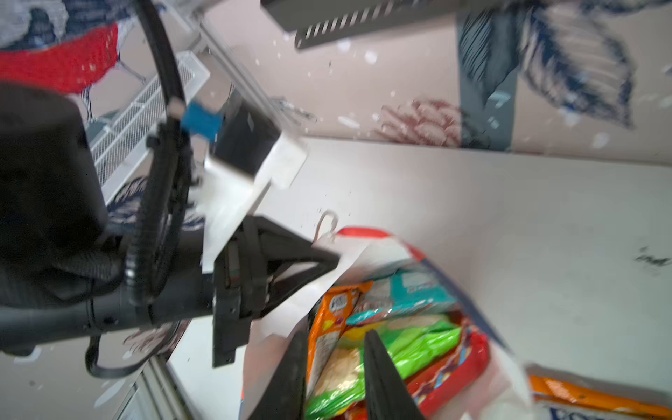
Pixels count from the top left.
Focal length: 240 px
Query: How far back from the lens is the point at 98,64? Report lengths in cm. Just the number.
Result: 46.8
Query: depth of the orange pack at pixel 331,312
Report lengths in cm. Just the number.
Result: 28.7
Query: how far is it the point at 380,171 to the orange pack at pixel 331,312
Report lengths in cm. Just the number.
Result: 36.7
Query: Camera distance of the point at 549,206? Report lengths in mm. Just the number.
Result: 379
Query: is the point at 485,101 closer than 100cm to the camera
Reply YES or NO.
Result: YES
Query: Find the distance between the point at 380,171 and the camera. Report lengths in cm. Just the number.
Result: 57.3
